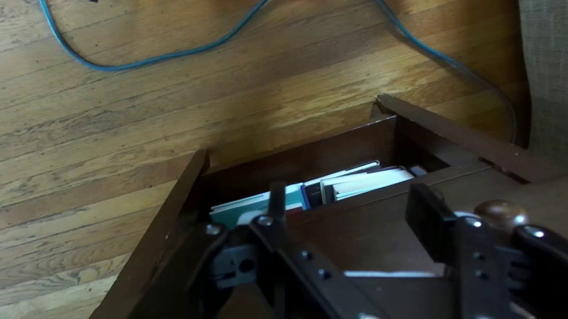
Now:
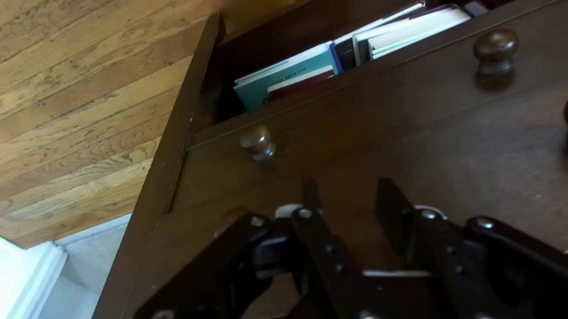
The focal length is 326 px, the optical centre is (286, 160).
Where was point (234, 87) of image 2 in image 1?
[210, 213]
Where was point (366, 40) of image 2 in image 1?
[332, 185]
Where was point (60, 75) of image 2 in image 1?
[36, 185]
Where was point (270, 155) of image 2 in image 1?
hidden
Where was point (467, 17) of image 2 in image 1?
[412, 176]
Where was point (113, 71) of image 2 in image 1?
[92, 187]
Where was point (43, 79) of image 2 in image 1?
[17, 187]
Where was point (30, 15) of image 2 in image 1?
[31, 130]
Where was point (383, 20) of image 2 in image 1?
[346, 172]
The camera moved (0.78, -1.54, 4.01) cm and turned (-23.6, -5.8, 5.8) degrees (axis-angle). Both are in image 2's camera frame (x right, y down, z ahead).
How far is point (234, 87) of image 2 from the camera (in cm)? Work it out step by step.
Same point in image 1: (210, 213)
Lens distortion: small
With the camera's turn undone = (210, 213) rotated by (23.6, 5.8, -5.8) degrees = (242, 83)
Shift in x = 242 - 234 = 8 px, too small to triangulate
Depth ≈ 52.3 cm
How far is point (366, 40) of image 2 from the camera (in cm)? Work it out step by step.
Same point in image 1: (332, 185)
Lens distortion: small
With the camera's turn undone = (332, 185) rotated by (23.6, 5.8, -5.8) degrees = (366, 38)
Shift in y = 38 - 40 = -2 px, too small to triangulate
Depth ≈ 49.1 cm
